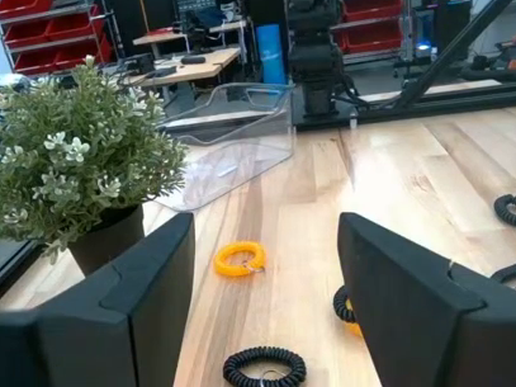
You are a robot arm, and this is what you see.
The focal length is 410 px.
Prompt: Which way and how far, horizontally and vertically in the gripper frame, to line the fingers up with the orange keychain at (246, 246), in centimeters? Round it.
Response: right: 1, down: 18

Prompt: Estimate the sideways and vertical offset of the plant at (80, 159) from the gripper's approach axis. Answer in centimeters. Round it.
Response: left: 13, down: 5

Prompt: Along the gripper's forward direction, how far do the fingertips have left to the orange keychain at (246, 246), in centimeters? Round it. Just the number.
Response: 29

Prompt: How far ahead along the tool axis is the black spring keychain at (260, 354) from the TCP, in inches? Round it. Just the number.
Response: 6

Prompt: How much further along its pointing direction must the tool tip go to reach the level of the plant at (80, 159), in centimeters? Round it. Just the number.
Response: 20

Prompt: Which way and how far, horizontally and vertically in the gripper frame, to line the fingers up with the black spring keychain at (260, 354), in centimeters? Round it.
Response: right: 1, down: 19

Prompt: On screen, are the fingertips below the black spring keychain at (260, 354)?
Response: no

